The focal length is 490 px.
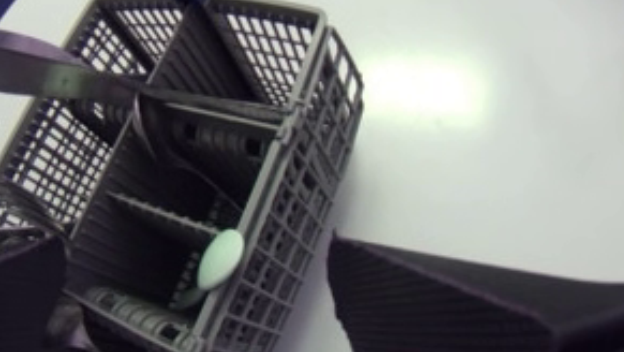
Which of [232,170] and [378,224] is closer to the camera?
[232,170]

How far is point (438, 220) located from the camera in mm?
288

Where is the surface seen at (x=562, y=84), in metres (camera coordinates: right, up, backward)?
(0.177, 0.056, -0.302)

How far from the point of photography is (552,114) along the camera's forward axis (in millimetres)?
296

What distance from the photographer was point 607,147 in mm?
280

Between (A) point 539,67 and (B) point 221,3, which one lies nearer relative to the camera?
(B) point 221,3

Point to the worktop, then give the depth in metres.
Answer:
(537,93), 0.304 metres

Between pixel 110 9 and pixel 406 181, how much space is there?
8.26 inches

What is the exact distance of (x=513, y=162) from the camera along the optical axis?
291 mm

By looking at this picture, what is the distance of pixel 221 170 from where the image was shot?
0.811 feet

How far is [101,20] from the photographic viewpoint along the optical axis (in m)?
0.265

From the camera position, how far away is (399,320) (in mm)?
83

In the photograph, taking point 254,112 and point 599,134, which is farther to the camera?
point 599,134

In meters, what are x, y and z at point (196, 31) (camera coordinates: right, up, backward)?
(-0.058, 0.074, -0.237)

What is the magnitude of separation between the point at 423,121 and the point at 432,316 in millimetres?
253

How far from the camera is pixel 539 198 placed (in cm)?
27.9

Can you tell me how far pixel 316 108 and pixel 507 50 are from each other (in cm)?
18.1

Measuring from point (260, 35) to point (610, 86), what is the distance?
24.5 centimetres
